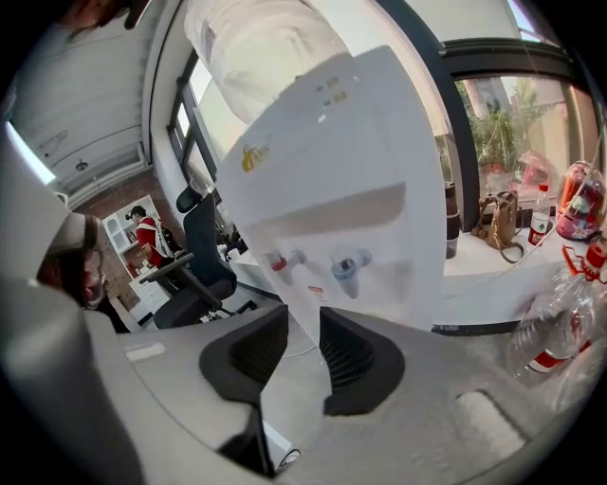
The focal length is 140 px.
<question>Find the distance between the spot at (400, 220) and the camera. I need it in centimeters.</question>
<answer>10.6 cm</answer>
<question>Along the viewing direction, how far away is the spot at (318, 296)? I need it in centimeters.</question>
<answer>27.4 cm</answer>
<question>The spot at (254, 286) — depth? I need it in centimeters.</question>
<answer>134.0 cm</answer>
